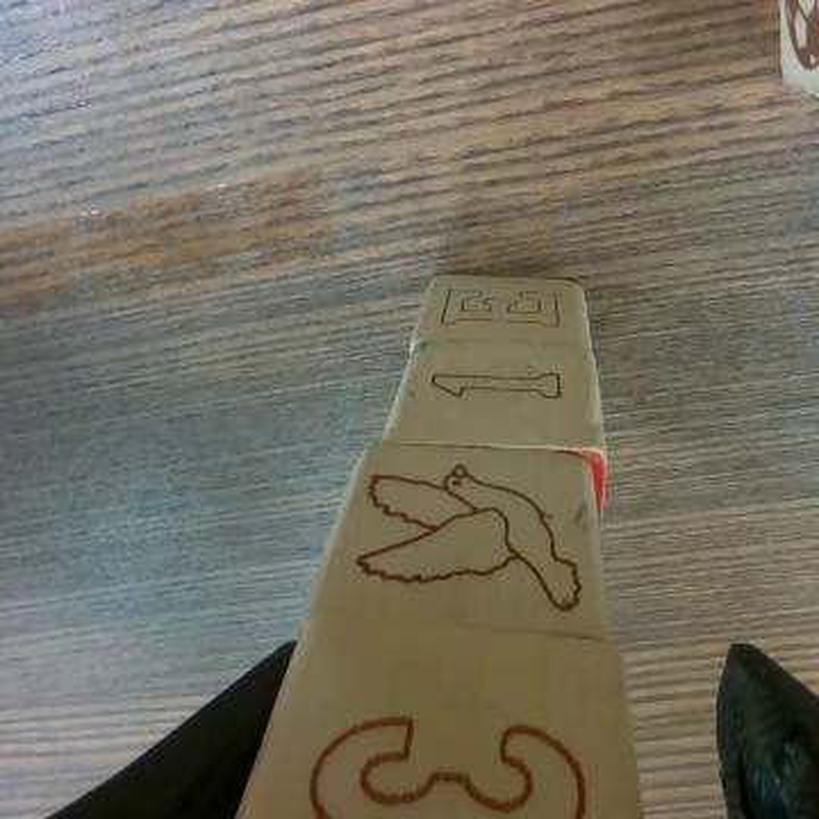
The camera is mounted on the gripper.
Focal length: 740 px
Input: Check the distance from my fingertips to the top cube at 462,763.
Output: About 4 centimeters.
